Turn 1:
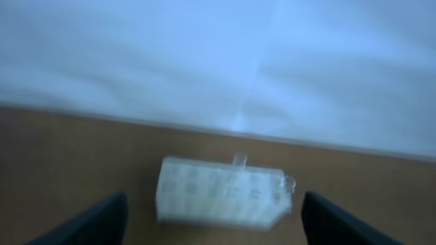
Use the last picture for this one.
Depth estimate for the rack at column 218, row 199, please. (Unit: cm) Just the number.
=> 29.9
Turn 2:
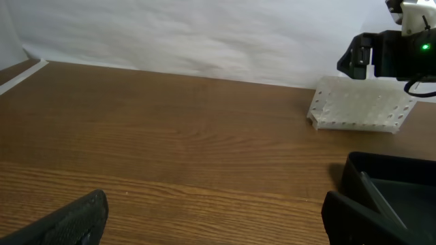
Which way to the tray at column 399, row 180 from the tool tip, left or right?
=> right
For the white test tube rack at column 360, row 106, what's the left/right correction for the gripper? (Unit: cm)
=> right: 27.5
